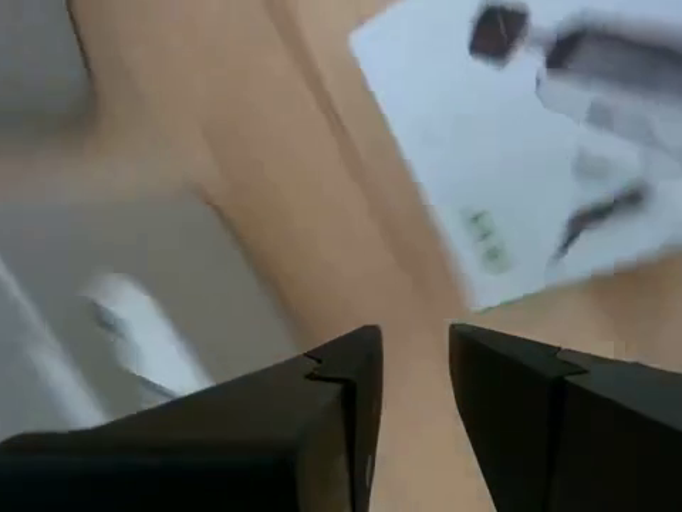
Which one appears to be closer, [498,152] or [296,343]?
[498,152]

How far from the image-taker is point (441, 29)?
0.384ft

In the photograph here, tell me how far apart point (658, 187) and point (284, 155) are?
115 mm

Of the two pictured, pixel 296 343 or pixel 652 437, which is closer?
pixel 652 437

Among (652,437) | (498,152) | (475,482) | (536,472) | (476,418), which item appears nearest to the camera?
(652,437)

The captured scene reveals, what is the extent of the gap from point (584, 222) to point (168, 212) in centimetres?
14.4

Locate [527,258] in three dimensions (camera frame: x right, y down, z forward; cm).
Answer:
(5.1, 0.1, 12.3)

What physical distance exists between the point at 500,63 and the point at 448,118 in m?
0.018

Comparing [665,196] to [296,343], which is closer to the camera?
[665,196]

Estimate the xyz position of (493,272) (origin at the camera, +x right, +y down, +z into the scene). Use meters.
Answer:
(0.044, 0.005, 0.129)

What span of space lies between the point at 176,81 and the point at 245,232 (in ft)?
0.203

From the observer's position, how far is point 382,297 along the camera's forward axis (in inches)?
6.48

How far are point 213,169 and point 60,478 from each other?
155 mm

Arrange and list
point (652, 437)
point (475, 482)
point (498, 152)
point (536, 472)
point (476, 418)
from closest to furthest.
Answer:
point (652, 437) → point (536, 472) → point (476, 418) → point (498, 152) → point (475, 482)

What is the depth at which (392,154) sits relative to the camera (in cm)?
14.7

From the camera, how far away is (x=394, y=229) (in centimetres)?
15.5

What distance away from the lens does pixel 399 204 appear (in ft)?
0.496

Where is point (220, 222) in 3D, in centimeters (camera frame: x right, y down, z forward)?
(-4.8, -1.3, 18.8)

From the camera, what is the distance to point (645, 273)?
123 mm

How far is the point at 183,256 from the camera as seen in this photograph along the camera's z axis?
6.89 inches

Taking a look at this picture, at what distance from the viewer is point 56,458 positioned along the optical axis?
0.127 feet

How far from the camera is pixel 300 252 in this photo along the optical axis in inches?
6.89

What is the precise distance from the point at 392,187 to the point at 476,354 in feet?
0.254
